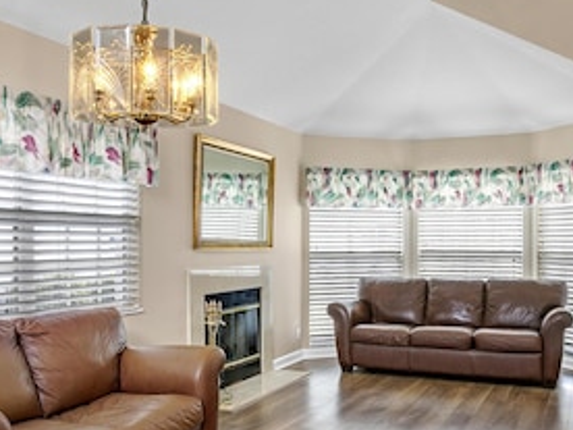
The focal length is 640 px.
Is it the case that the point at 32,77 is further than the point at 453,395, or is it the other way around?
the point at 453,395

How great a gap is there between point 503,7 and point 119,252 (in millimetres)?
3609

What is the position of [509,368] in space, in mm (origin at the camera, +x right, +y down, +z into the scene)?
(1967, 1355, 5472)

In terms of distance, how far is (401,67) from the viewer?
249 inches

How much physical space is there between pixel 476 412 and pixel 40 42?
12.7 ft

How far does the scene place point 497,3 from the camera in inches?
207

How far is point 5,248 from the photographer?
362cm

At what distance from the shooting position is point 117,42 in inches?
91.9

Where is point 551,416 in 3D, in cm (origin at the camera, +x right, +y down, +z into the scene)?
(193, 147, 449)

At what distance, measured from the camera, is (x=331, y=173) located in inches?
273

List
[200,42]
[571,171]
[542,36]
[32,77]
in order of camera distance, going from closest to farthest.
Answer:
[200,42] → [32,77] → [542,36] → [571,171]

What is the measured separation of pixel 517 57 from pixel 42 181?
13.9 ft

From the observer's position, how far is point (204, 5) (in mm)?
4189

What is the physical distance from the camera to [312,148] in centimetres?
700

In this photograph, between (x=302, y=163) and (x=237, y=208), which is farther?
(x=302, y=163)

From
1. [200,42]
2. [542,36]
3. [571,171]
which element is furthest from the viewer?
[571,171]

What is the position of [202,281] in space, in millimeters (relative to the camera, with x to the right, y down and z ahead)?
(-668, 540, 5116)

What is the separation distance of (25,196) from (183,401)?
150 cm

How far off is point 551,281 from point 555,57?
213 cm

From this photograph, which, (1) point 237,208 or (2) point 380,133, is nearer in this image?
(1) point 237,208

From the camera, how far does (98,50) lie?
2350 mm

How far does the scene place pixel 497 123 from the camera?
22.0 ft

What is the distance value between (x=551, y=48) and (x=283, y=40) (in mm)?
2147
